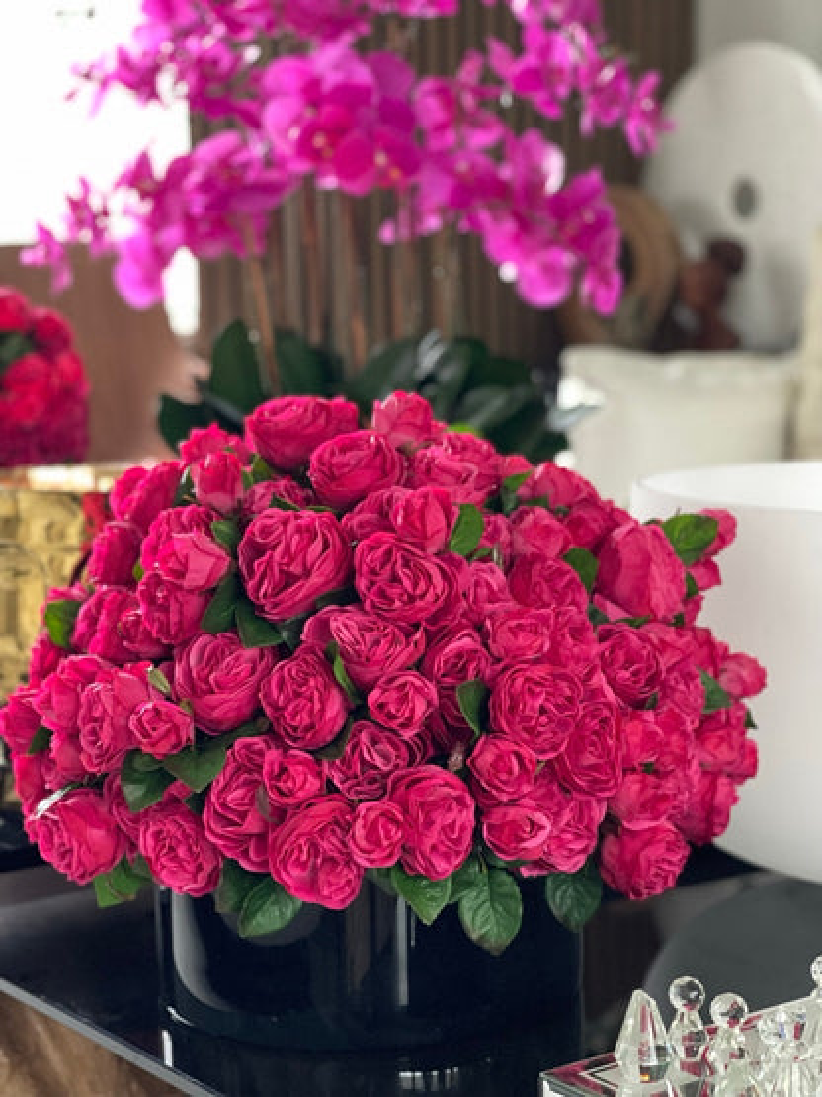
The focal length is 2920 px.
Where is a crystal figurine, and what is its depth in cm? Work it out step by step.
Location: (688, 1022)
Opposite edges: (684, 975), (690, 1072)
Size in pixels = √((690 - 684)² + (1072 - 975)²) = 97 px
True size ≈ 5.6 cm
Depth = focal length × true size / size in pixels = 2920 × 5.6 / 97 = 168.6 cm
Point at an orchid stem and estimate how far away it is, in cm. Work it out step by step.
Location: (261, 313)
Opposite edges: (247, 224), (277, 394)
Size in pixels = √((277 - 247)² + (394 - 224)²) = 173 px
True size ≈ 17.0 cm
Depth = focal length × true size / size in pixels = 2920 × 17.0 / 173 = 286.9 cm
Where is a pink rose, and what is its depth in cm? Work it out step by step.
Location: (240, 805)
Opposite edges: (240, 862), (242, 740)
Size in pixels = √((242 - 240)² + (862 - 740)²) = 122 px
True size ≈ 7.5 cm
Depth = focal length × true size / size in pixels = 2920 × 7.5 / 122 = 179.5 cm
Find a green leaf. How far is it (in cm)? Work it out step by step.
Location: (238, 370)
Opposite edges: (230, 325), (246, 414)
Size in pixels = √((246 - 230)² + (414 - 325)²) = 90 px
True size ≈ 8.0 cm
Depth = focal length × true size / size in pixels = 2920 × 8.0 / 90 = 259.6 cm
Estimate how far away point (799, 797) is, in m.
2.04
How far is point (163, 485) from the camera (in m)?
1.92
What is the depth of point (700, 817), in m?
1.94
